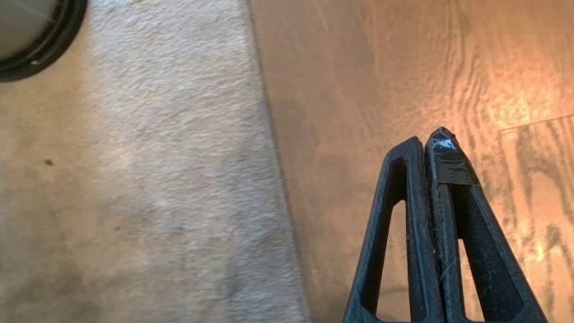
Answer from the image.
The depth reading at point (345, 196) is 25.4 inches.
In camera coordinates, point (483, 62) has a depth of 24.3 inches.
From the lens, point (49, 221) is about 28.9 inches away.
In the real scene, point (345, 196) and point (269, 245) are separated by 4.4 inches, point to point.
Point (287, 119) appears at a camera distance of 26.4 inches.
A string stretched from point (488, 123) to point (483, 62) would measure 3.0 inches.
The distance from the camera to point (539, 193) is 23.2 inches.
